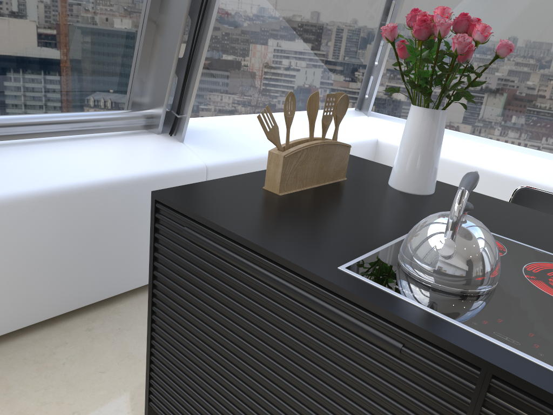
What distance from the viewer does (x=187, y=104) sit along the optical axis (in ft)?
8.02

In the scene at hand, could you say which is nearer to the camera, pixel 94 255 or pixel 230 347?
pixel 230 347

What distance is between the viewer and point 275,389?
3.79 ft

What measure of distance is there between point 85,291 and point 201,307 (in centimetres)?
106

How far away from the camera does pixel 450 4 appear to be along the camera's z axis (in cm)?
339

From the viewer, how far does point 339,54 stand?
3.62 m

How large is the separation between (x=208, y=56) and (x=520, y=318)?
7.47 ft

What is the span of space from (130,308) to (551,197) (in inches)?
74.4

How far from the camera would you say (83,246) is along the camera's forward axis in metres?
2.06

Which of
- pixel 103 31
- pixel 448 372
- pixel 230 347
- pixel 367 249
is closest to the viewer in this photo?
pixel 448 372

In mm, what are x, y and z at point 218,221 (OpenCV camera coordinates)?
(-144, 36, 1201)

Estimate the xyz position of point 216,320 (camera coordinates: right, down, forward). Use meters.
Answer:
(-0.16, 0.30, 1.27)

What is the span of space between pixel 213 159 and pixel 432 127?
1.28 m

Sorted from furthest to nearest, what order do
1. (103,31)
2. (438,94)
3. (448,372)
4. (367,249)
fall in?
1. (438,94)
2. (103,31)
3. (367,249)
4. (448,372)

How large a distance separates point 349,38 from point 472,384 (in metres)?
3.18

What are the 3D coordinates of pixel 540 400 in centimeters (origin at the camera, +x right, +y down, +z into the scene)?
(42, 30, 75)

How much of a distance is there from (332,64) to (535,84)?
1405 mm

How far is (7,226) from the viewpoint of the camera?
5.88 feet

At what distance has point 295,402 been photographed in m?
1.12

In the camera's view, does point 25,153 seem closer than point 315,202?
No

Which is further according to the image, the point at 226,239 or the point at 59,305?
the point at 59,305

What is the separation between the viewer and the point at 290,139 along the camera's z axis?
3086mm

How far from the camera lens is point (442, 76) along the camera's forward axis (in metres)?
1.48
